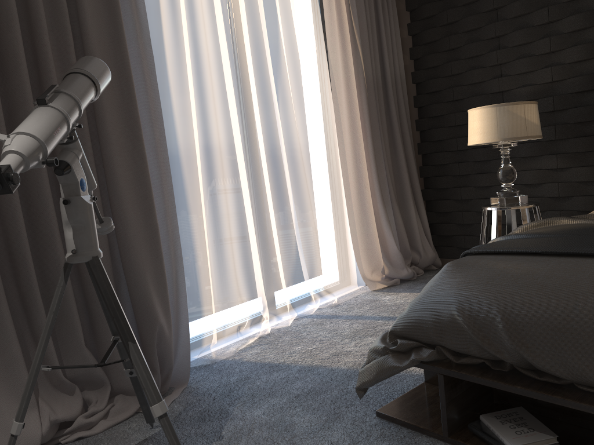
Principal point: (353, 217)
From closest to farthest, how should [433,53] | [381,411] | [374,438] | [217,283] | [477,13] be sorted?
[374,438], [381,411], [217,283], [477,13], [433,53]

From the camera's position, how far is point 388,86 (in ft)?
13.6

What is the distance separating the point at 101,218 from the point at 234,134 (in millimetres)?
1256

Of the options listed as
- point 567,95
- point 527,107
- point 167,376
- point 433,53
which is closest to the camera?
point 167,376

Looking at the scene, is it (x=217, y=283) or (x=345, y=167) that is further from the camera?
(x=345, y=167)

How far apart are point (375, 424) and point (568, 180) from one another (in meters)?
2.42

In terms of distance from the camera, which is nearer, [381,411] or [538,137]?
[381,411]

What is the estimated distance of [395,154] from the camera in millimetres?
4196

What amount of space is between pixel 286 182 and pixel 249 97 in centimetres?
57

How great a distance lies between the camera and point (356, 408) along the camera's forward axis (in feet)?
6.56

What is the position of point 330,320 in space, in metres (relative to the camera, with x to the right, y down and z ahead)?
(-0.14, 0.65, 3.20)

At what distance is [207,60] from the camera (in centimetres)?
275

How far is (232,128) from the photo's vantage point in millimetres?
2862

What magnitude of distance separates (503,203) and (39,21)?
8.55ft

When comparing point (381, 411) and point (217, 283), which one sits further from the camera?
point (217, 283)

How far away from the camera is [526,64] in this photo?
142 inches

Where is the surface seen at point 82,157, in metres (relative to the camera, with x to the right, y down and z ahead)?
(-0.83, -0.19, 1.57)

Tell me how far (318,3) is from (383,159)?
1232 mm

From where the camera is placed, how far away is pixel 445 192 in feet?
14.0

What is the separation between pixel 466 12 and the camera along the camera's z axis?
3.91 meters

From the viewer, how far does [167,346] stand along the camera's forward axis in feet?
7.41

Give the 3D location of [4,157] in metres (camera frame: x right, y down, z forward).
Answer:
(-0.84, -0.14, 1.23)

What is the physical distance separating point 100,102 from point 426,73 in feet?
9.06
